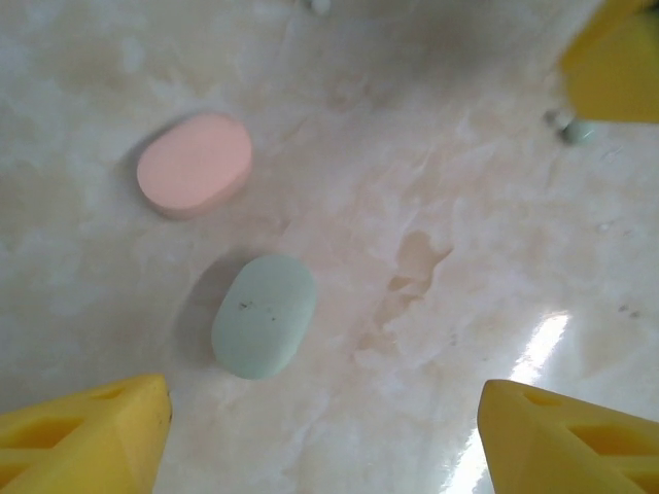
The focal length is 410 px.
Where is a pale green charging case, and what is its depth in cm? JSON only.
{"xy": [265, 316], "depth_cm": 18.3}
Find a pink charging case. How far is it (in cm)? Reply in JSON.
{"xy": [195, 163], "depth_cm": 19.7}
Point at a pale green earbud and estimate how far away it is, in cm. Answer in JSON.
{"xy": [577, 131], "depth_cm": 25.5}
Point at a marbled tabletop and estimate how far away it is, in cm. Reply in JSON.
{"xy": [443, 257], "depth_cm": 23.2}
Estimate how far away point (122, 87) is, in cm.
22.8
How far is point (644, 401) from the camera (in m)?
0.23
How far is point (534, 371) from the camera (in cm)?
22.3
